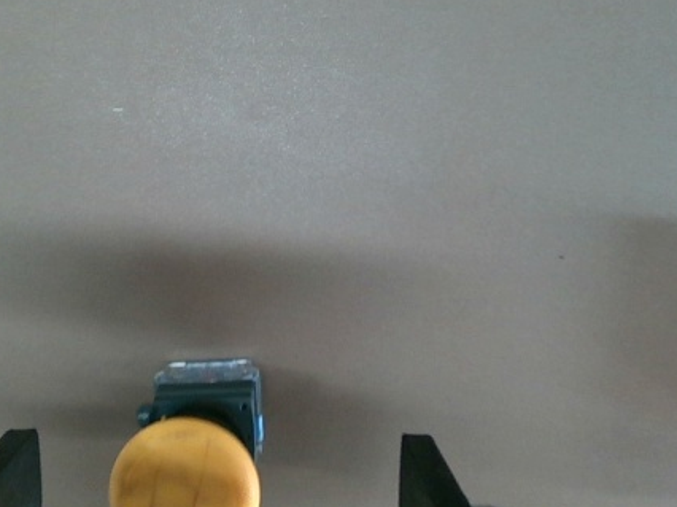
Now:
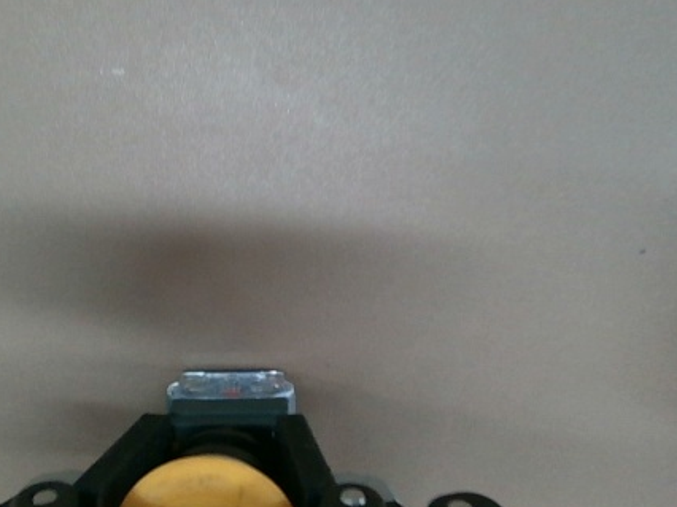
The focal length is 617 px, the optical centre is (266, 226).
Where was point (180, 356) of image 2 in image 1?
[166, 350]
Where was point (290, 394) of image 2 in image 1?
[256, 378]
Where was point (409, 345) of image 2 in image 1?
[365, 338]
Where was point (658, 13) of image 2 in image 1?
[568, 58]
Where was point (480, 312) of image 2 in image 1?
[425, 310]
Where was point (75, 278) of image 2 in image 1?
[81, 283]
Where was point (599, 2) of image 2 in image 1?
[519, 49]
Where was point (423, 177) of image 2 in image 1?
[374, 196]
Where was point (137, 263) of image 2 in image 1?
[133, 270]
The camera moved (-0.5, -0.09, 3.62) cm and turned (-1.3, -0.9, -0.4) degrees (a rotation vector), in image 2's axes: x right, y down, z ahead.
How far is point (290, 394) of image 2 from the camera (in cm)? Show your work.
In image 1: (256, 378)
Lens distortion: small
Corrected for the turn = (256, 378) rotated by (1.3, 0.9, 0.4) degrees = (265, 363)
Disparity in y = 363 − 394 = -31 px
Pixels from centre = 363 − 226 = 137 px
Depth = (focal length × move down − pixels from centre × move ahead) / disparity = (617 × (-0.09) − 137 × 3.62) / (-31) = (-55.53 − 495.94) / (-31) = -551.47 / (-31) = 17.8 cm
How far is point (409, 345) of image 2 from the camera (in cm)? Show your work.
In image 1: (365, 338)
Lens distortion: small
Corrected for the turn = (365, 338) rotated by (1.3, 0.9, 0.4) degrees = (374, 325)
Disparity in x = 374 − 409 = -35 px
Pixels from centre = 374 − 266 = 108 px
Depth = (focal length × move right − pixels from centre × move ahead) / disparity = (617 × (-0.5) − 108 × 3.62) / (-35) = (-308.5 − 390.96) / (-35) = -699.46 / (-35) = 20.0 cm
